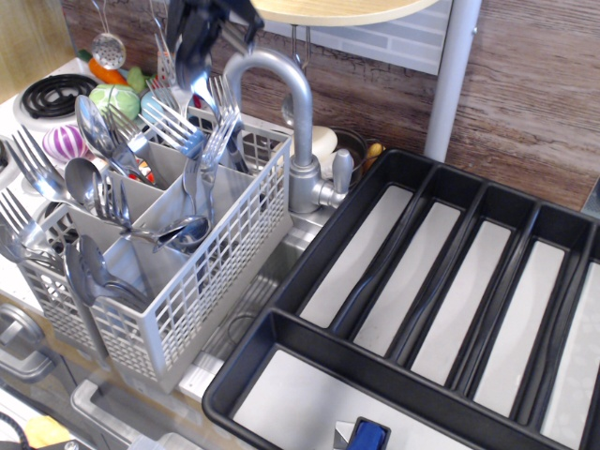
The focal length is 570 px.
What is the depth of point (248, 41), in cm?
40.7
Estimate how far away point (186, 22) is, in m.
0.433
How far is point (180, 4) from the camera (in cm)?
41.0
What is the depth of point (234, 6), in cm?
39.3
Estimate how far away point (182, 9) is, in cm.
41.5
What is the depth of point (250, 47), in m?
0.411
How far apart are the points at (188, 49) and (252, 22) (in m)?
0.063
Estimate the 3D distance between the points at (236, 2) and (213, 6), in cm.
1.9
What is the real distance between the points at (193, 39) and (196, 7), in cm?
2.3
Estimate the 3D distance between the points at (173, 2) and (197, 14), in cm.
2.3
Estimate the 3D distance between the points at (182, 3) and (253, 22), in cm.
5.8
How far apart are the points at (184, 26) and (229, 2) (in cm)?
5.8
